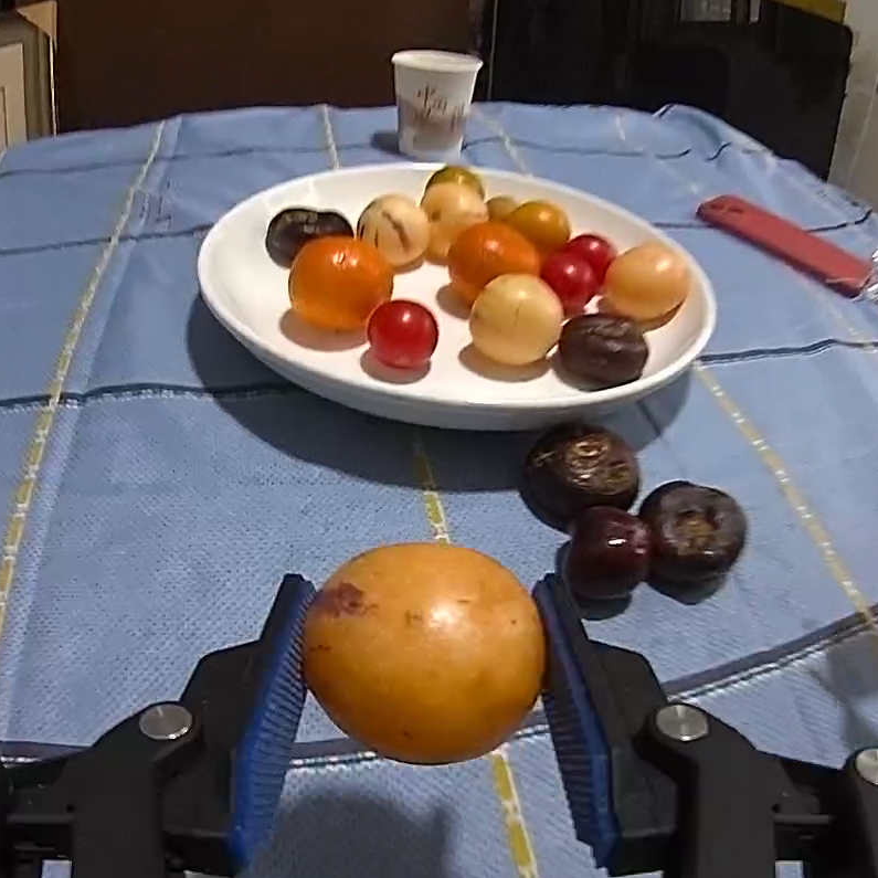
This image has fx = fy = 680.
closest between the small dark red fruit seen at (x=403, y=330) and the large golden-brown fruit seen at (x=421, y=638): The large golden-brown fruit.
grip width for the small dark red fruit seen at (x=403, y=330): 2.9 cm.
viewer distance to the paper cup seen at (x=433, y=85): 49.0 cm.
